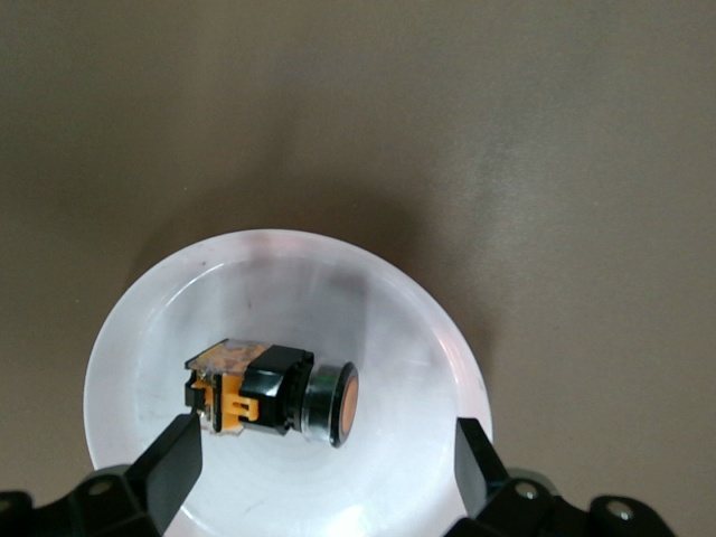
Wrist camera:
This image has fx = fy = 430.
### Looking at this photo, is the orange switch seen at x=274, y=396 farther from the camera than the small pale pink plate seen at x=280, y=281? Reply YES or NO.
NO

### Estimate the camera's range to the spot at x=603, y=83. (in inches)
6.9 inches

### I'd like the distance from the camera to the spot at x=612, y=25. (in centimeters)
17.2 centimeters

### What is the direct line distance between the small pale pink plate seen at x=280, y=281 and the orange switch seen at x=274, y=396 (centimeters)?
5.3 centimeters

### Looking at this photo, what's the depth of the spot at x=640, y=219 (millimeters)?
183 millimeters

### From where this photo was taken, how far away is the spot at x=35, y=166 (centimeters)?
20.3 centimeters

